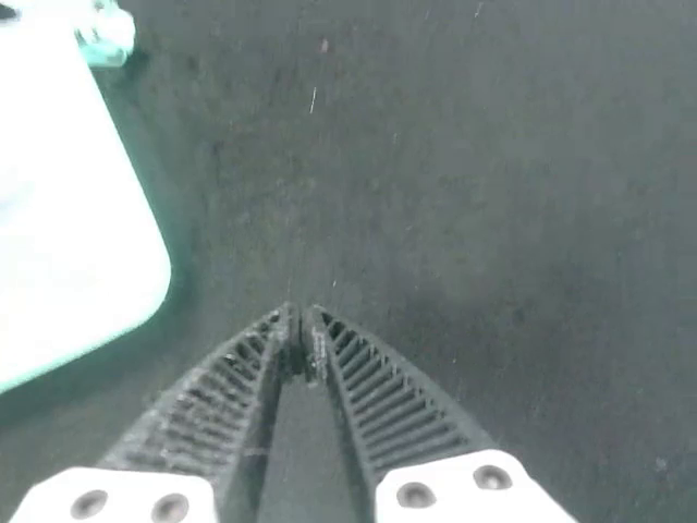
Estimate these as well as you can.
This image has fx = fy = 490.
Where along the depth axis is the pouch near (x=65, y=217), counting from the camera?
19.2 cm.
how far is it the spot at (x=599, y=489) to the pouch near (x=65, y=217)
23.4 cm.
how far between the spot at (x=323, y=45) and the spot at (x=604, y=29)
14.8 cm.
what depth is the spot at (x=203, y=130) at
21.1 cm.
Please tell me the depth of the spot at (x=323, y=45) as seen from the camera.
23.1 cm.
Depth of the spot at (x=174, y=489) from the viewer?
7.6 cm.
